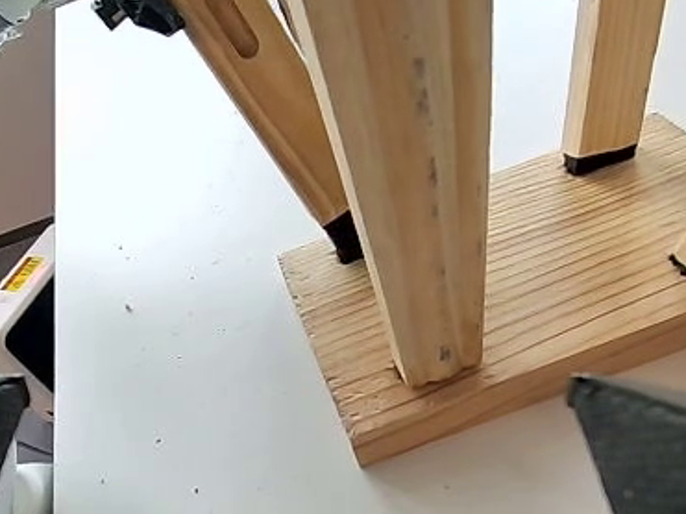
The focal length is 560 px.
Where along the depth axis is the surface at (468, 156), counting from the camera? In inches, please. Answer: Approximately 6.3 inches.
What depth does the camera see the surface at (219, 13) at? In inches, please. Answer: Looks like 10.3 inches.
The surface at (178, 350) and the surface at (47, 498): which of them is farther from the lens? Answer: The surface at (178, 350) lies farther out.
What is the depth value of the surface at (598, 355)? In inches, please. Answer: 9.6 inches from the camera.
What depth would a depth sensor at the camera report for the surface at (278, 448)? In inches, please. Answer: Its depth is about 10.2 inches.
